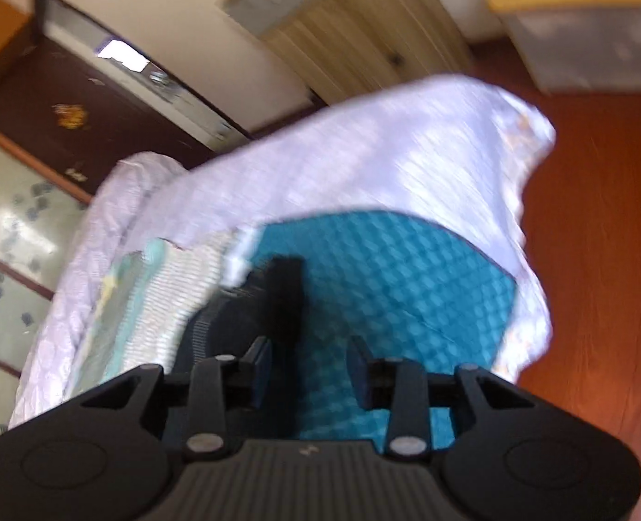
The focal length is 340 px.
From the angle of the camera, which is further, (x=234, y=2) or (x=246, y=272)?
(x=234, y=2)

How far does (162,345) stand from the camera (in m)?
0.387

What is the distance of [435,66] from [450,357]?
3.070 feet

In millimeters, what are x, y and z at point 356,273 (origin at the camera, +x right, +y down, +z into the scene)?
(23, 8, 215)

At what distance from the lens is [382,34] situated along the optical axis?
2.408 feet

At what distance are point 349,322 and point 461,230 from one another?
0.095 m

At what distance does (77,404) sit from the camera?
0.191 ft

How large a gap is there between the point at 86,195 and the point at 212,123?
51.95 inches

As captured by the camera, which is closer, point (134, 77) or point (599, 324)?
point (599, 324)

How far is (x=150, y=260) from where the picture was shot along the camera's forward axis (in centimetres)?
59.6

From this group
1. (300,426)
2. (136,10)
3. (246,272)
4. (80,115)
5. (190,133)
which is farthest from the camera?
(190,133)

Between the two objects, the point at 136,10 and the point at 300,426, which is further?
the point at 136,10

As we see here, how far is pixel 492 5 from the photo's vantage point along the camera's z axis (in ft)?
1.858

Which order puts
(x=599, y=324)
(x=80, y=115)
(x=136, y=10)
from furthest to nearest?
(x=80, y=115)
(x=136, y=10)
(x=599, y=324)

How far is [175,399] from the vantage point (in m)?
0.081

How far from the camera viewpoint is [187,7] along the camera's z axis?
118.6 centimetres

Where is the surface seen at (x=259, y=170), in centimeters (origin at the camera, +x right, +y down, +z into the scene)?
(-7.5, -11.2, 41.2)

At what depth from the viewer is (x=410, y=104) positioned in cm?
27.5

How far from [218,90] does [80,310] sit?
1.467 metres

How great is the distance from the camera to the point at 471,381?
0.253 feet

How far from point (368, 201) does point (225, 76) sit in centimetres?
179.5

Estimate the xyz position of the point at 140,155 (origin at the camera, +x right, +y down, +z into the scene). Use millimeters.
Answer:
(-628, -369, 1053)

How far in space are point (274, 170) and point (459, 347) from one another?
0.271m
